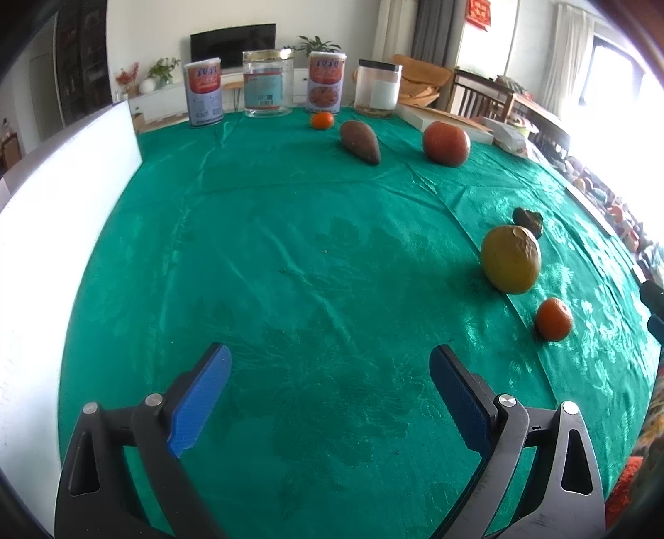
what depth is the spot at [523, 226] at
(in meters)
0.208 m
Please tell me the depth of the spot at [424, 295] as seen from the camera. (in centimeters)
15.8 cm
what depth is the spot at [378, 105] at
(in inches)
15.6 in
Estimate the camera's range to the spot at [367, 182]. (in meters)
0.241 m
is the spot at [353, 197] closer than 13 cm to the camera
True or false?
false
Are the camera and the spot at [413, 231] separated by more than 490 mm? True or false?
false
